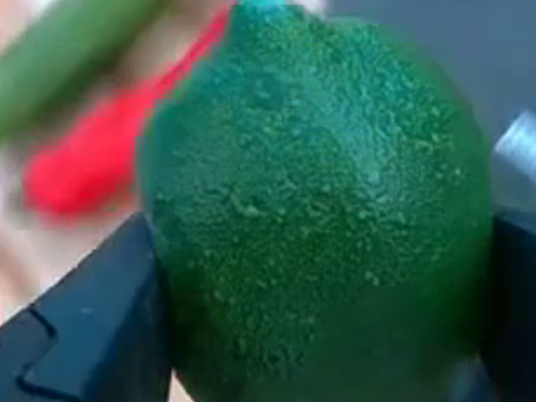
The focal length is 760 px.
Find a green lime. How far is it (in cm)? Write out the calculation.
Location: (320, 262)
Edge pixels: (151, 229), (490, 229)
Span in the image = 490 - 151 = 339 px
Real span ≈ 4.1 cm
Depth = focal length · real span / span in the image = 760 · 4.1 / 339 = 9.2 cm
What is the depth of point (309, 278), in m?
0.085
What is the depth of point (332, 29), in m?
0.096
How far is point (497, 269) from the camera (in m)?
0.091
